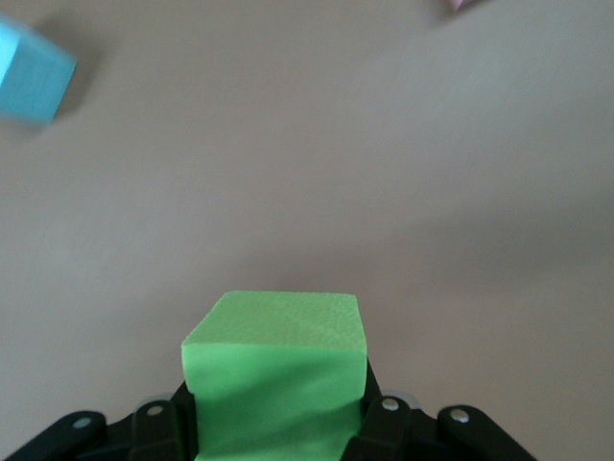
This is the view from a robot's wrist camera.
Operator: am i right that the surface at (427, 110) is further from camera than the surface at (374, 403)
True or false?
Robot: true
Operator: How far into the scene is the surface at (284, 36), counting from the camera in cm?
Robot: 30.8 centimeters
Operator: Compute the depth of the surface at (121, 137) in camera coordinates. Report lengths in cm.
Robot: 33.9 centimeters
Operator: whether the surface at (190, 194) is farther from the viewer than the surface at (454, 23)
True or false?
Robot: true
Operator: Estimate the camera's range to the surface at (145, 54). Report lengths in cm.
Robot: 32.5 centimeters
